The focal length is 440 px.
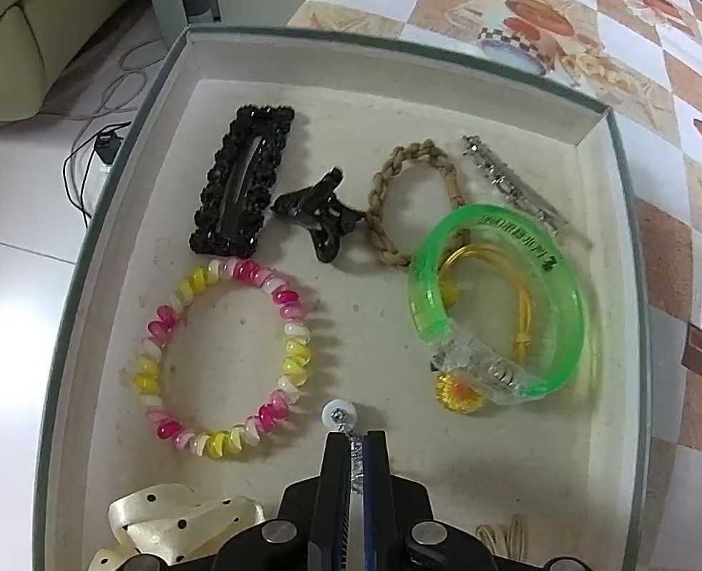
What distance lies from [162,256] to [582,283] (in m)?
0.18

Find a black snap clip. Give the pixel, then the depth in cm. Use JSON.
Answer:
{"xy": [241, 179], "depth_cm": 17.7}

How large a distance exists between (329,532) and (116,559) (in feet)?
0.25

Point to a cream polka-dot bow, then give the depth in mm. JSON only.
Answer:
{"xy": [184, 530], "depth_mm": 98}

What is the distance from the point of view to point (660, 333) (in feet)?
0.60

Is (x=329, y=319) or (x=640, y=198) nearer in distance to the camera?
(x=329, y=319)

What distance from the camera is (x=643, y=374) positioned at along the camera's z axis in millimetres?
139

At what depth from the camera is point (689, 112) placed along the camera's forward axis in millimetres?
244

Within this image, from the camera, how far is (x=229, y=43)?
0.599 ft

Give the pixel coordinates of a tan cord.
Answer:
(506, 537)

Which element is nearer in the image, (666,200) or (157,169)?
(157,169)

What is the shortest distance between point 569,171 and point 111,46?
1.21 metres

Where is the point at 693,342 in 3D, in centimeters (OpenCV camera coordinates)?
(18.2, 2.5, 18.2)

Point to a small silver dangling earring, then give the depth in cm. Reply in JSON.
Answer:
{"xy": [345, 419], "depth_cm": 14.9}

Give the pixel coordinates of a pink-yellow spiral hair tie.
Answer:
[227,358]

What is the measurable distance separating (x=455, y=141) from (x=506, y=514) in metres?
0.17

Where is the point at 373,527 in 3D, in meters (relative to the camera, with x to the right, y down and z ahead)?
(0.004, 0.048, 0.079)

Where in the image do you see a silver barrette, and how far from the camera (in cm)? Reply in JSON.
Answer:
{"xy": [513, 186], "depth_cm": 19.2}

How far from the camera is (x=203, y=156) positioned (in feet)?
0.62

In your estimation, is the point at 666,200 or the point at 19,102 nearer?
the point at 666,200

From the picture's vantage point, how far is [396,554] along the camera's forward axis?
72mm

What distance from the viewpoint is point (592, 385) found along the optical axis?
0.17 metres

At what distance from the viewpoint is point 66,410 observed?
0.12 meters
